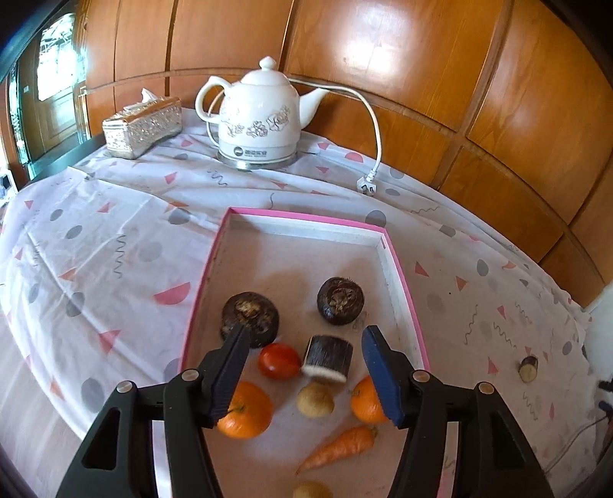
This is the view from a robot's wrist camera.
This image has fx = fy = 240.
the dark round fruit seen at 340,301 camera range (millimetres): 200
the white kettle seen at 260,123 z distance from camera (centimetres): 31.1
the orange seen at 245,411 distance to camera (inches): 4.7
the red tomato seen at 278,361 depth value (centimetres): 15.8
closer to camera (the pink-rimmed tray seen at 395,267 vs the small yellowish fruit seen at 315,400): small yellowish fruit
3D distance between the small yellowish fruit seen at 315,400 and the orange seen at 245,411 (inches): 1.9
